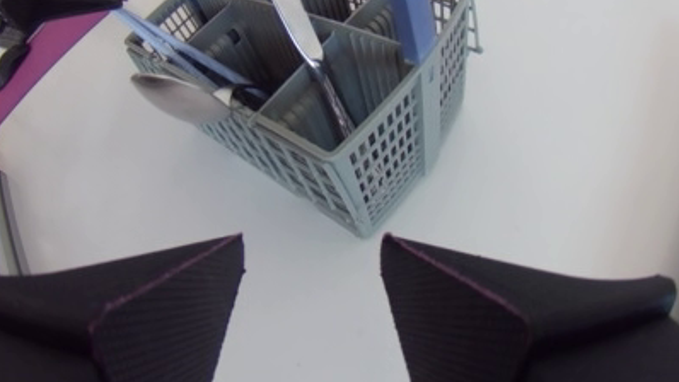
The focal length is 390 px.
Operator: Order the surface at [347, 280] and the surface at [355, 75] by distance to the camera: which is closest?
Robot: the surface at [355, 75]
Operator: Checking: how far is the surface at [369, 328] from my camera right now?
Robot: 242 mm
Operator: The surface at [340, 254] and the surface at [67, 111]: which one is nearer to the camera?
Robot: the surface at [340, 254]
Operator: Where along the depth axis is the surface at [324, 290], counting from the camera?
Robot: 260 mm
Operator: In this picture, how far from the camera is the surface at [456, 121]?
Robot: 298 mm
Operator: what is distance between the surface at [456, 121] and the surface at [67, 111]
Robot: 491 mm
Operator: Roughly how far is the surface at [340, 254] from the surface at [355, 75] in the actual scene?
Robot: 122 mm
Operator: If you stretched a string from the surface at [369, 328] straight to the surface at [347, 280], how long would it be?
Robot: 37 mm
